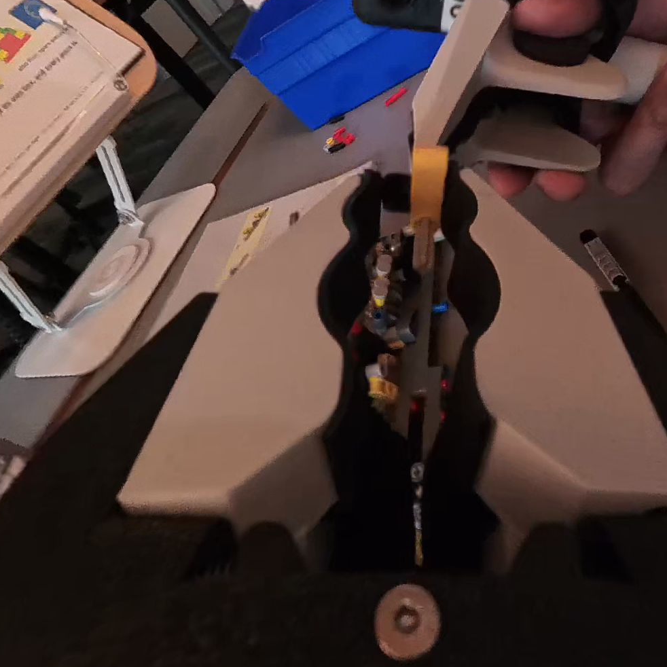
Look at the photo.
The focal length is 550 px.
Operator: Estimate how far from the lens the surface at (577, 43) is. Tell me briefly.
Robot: Close to 6.1 in.
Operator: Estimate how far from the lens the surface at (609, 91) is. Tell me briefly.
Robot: Close to 5.8 in.
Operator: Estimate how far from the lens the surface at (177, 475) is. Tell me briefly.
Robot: Close to 2.9 in.
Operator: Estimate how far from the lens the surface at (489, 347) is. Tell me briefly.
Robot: Close to 3.3 in.
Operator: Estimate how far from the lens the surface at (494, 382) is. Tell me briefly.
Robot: Close to 3.1 in.
